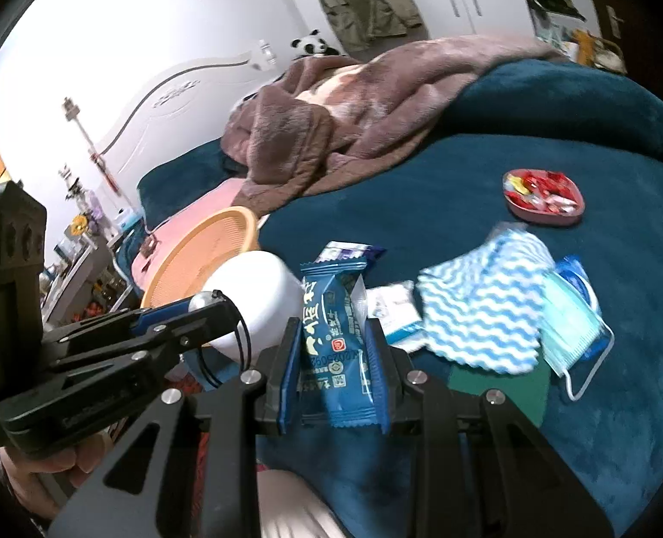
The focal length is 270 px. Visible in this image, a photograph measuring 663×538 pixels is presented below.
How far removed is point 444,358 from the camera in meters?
0.235

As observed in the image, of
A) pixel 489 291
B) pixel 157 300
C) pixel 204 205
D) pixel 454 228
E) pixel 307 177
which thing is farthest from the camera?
pixel 204 205

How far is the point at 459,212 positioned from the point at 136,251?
1.163 metres

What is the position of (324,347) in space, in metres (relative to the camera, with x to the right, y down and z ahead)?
(-0.003, 0.031, 0.101)

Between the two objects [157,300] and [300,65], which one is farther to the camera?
[300,65]

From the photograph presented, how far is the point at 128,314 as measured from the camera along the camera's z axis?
4.63 inches

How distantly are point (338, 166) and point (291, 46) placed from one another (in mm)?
1585

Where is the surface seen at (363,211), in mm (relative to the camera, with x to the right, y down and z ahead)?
(59, -104, 475)

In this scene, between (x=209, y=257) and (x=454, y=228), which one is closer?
(x=454, y=228)

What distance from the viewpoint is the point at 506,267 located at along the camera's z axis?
0.210m

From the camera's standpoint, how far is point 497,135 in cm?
50.0

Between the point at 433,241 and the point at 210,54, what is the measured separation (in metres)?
1.611

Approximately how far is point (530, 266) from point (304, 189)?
0.524 metres

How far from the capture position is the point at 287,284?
0.687ft

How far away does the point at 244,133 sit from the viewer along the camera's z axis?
0.772m

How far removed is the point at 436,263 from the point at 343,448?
24.7 centimetres

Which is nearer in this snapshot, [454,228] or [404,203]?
[454,228]

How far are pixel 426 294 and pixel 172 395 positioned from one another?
25.8cm

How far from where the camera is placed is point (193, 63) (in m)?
0.984

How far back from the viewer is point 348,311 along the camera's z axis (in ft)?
0.359

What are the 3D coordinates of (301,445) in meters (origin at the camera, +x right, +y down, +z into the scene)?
(-0.031, 0.184, 0.230)

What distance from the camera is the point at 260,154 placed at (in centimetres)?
55.4

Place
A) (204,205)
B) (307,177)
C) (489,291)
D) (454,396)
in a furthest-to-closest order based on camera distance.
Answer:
(204,205), (307,177), (489,291), (454,396)
